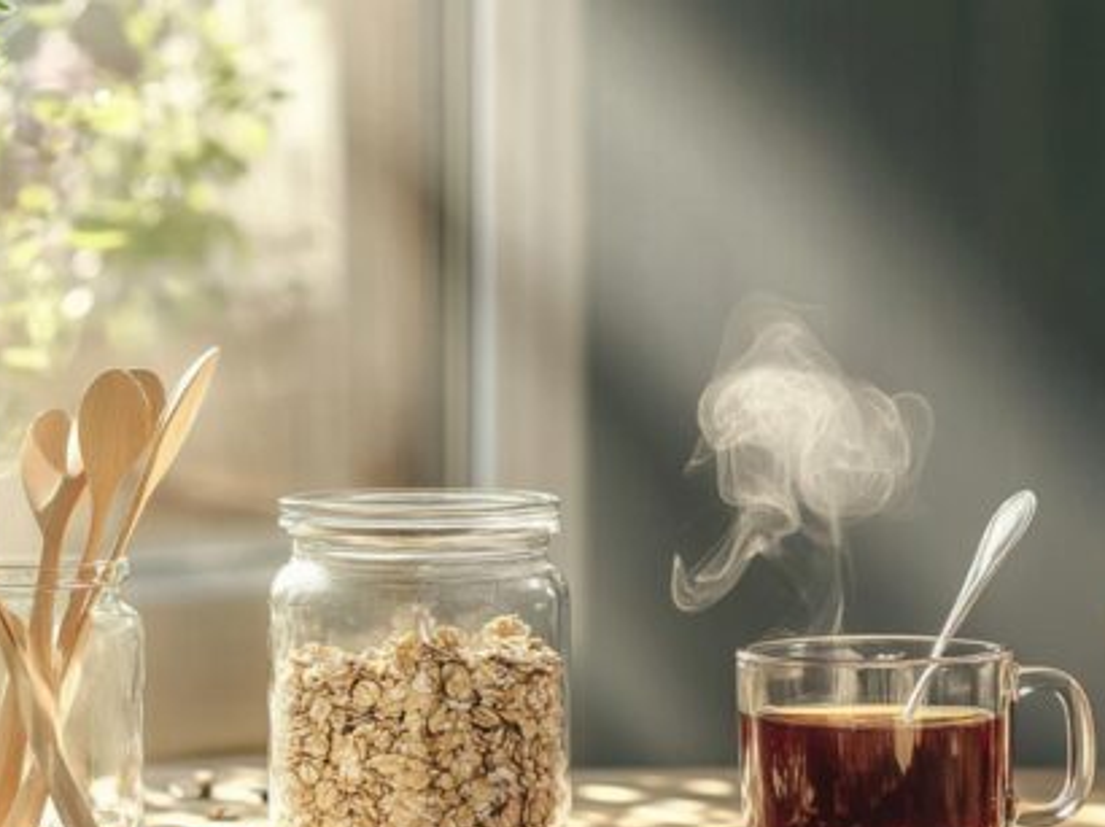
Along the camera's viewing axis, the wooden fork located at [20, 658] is 132 cm out.
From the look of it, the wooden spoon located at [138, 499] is 135 cm from the camera.
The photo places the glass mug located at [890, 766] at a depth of 126 cm.
